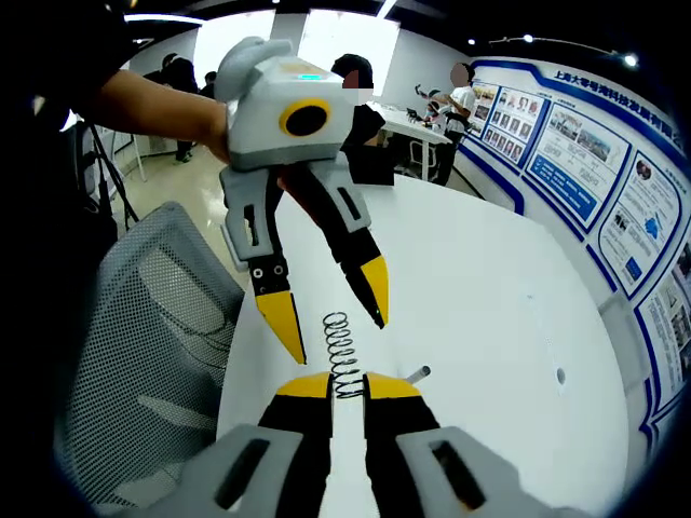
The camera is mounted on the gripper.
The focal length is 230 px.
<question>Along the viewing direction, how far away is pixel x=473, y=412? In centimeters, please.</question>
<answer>around 23.1 centimeters</answer>
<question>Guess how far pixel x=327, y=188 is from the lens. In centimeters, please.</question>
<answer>around 14.7 centimeters</answer>
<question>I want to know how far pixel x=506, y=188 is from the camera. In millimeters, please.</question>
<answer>around 2367 millimeters</answer>
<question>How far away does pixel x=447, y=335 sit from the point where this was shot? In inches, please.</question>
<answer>around 12.4 inches</answer>
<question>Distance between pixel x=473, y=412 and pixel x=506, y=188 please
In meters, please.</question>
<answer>around 3.128 meters</answer>
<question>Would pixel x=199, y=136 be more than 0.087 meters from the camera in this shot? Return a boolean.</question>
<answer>true</answer>
